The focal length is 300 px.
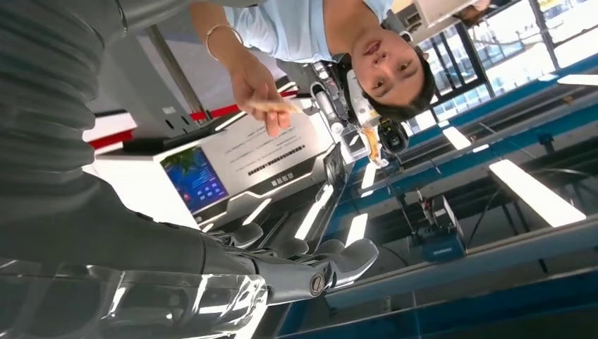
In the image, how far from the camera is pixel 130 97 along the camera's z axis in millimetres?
1241

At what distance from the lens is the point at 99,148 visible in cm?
124.6

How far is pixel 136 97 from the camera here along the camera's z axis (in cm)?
123.2

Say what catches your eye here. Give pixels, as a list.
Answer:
- thin card (280, 107)

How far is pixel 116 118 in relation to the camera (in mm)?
1266

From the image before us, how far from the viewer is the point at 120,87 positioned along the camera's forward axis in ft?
4.045

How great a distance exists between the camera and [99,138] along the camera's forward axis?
128.2 cm
